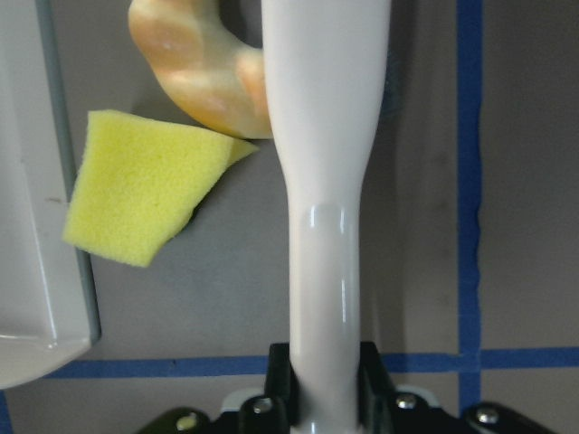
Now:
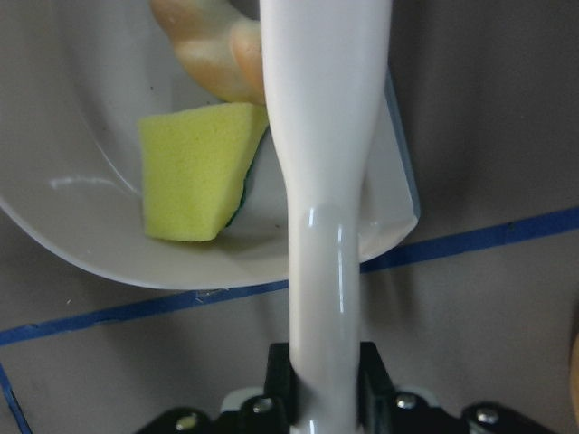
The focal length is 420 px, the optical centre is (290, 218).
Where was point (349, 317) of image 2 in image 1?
moved
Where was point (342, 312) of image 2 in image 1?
moved
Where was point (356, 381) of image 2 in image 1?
moved
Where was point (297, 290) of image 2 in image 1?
moved
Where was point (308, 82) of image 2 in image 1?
moved
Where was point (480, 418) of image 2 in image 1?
on the gripper
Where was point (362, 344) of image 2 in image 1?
on the gripper
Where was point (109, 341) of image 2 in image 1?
out of view
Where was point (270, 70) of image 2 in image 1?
moved
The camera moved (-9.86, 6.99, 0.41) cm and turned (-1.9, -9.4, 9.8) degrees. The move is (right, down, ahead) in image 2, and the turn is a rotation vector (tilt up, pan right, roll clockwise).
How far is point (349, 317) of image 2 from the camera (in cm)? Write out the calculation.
In image 1: it moved, so can't triangulate
Depth ≈ 14.0 cm
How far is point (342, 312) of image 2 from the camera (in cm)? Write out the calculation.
In image 1: it moved, so can't triangulate
Depth ≈ 13.9 cm
